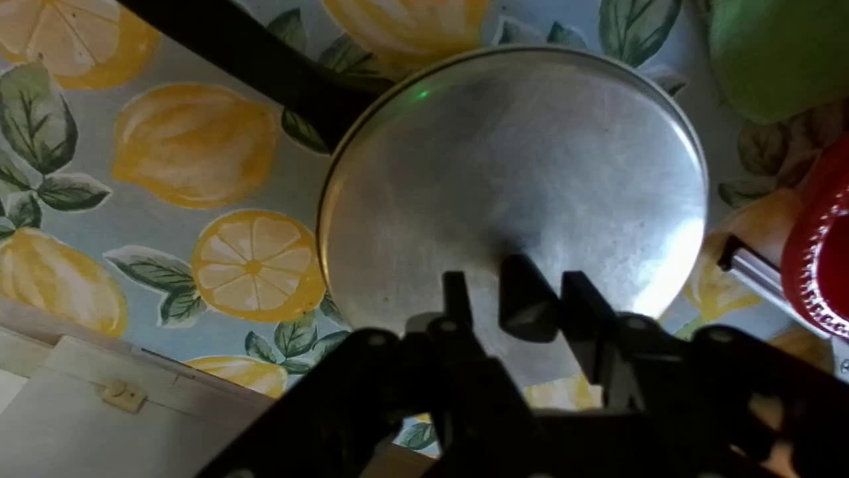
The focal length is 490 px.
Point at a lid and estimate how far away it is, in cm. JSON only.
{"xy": [526, 153], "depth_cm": 16.6}
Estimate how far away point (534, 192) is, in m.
0.173
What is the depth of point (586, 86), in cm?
15.8
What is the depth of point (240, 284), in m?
0.285
